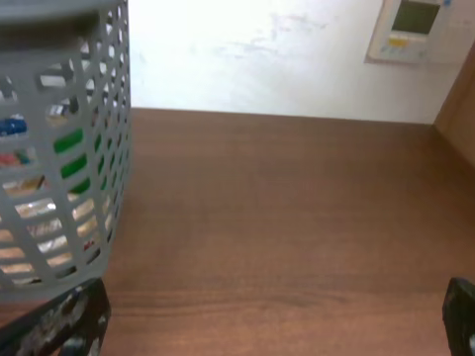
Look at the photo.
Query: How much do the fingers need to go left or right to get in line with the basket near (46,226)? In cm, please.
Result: left 18.3cm
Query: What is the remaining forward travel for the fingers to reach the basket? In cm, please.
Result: about 13.6cm
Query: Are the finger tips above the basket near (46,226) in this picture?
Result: no
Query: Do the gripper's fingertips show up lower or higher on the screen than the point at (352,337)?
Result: higher
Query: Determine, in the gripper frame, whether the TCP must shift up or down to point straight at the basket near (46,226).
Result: down
